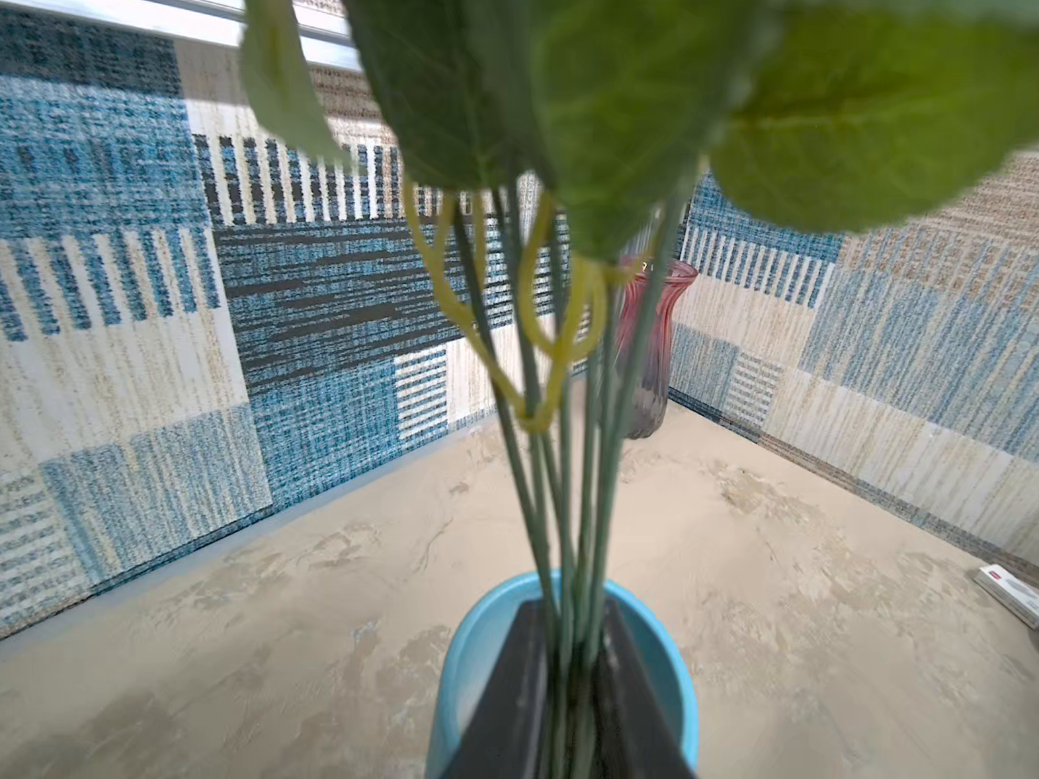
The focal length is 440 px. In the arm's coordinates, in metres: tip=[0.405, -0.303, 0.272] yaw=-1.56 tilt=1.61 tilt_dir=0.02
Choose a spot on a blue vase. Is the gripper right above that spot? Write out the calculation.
Blue vase: pixel (489, 620)
Spot straight below the gripper: (564, 625)
Error right in the image: about -0.020 m
Error up in the image: about 0.032 m
Image right, in the arm's axes = (cos(yaw), sin(yaw)) = (cos(-1.56), sin(-1.56)) = (0.011, -1.000)
Image up, in the arm's axes = (-sin(yaw), cos(yaw)) = (1.000, 0.011)
Move = error right * image right + error up * image up = -0.020 * (0.011, -1.000) + 0.032 * (1.000, 0.011) = (0.032, 0.020) m
Goal = tip + move = (0.405, -0.303) + (0.032, 0.020) = (0.437, -0.283) m
Distance to move = sqrt(0.032^2 + 0.020^2) = 0.038 m
Lined up (within 0.02 m)? 0.038 >= 0.02, so no
